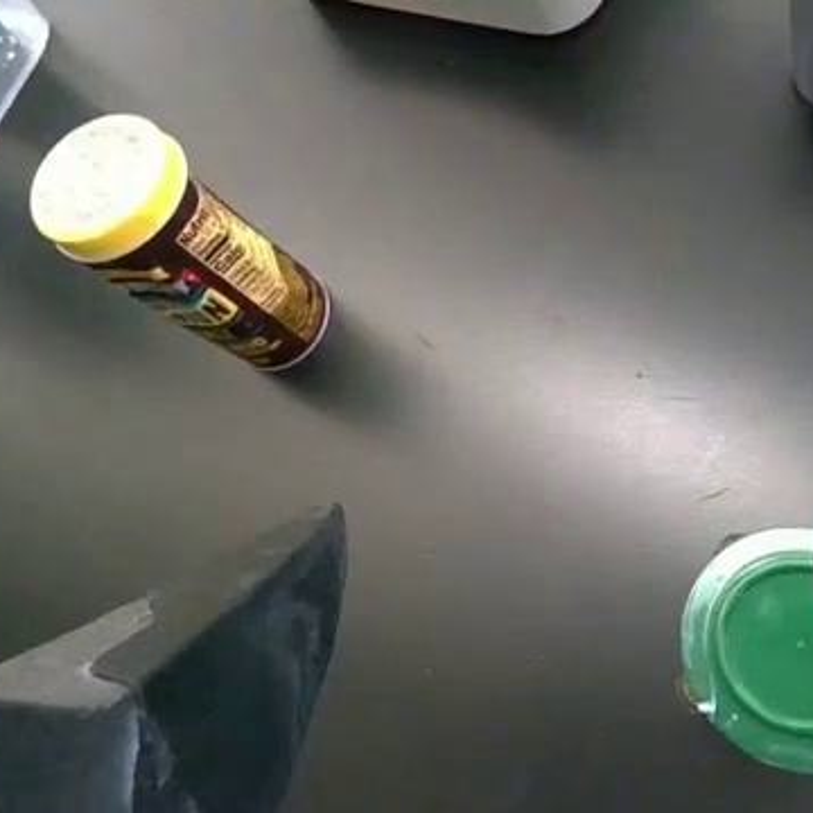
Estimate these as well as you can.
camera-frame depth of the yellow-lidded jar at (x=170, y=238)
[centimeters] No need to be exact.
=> That's 24 cm.
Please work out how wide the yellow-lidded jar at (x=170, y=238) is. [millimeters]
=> Best guess: 46 mm.
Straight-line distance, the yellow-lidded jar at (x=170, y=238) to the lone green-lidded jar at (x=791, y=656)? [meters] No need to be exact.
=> approx 0.22 m
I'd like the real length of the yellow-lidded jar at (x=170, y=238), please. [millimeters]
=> It's about 119 mm long.
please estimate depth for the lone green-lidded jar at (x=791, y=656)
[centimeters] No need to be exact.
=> The camera is 14 cm from the lone green-lidded jar at (x=791, y=656).
